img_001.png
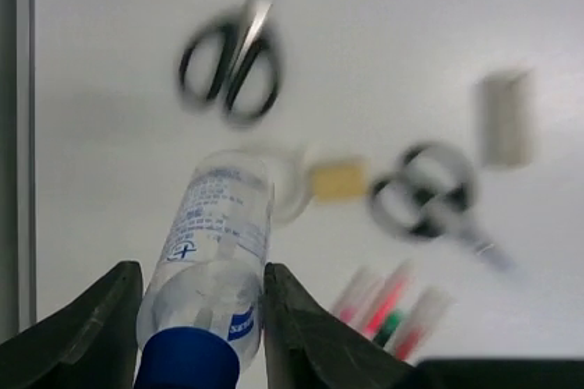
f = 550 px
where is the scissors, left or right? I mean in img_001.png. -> right
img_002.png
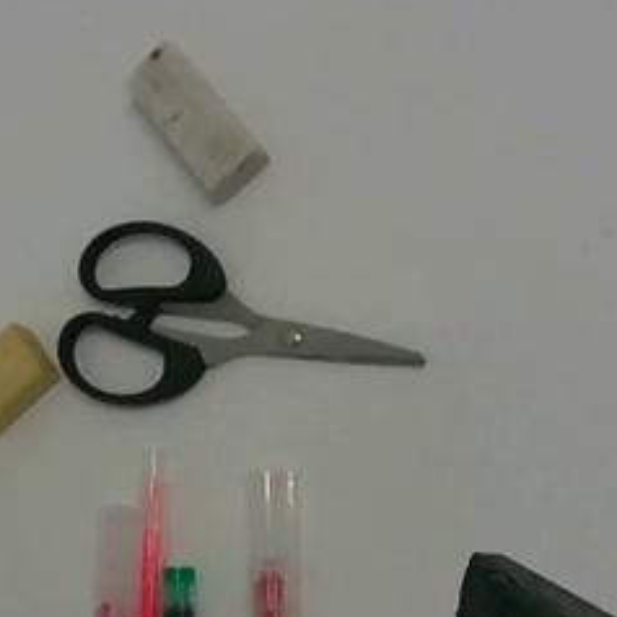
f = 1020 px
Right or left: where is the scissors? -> left
